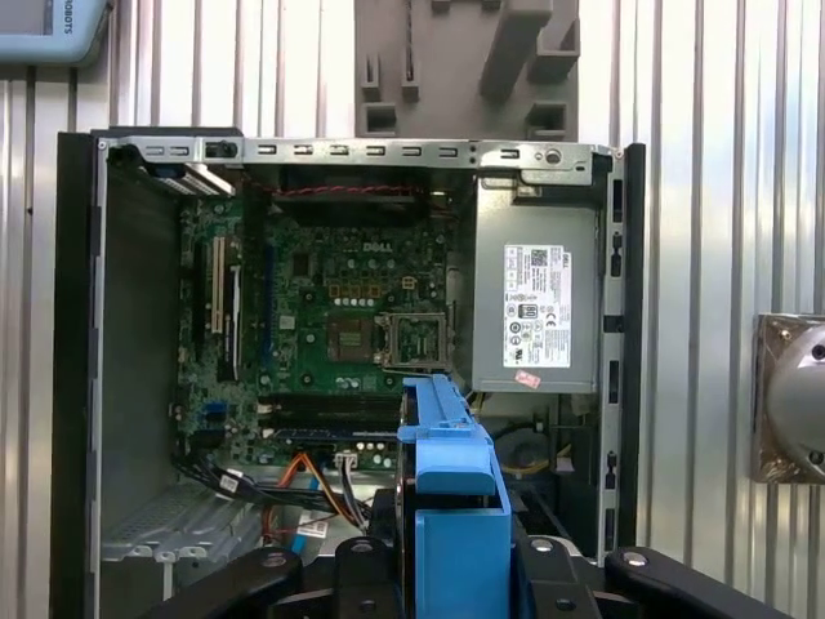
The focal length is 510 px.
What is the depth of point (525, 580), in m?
0.101
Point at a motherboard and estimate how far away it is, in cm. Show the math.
Position in the image: (307, 319)
Edges: (181, 325), (450, 337)
Apparent size = √((450 − 181)² + (337 − 325)²) = 269 px
True size ≈ 24.6 cm
Distance = focal length × true size / apparent size = 510 × 24.6 / 269 = 46.6 cm
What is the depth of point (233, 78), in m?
0.486
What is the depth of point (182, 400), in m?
0.459
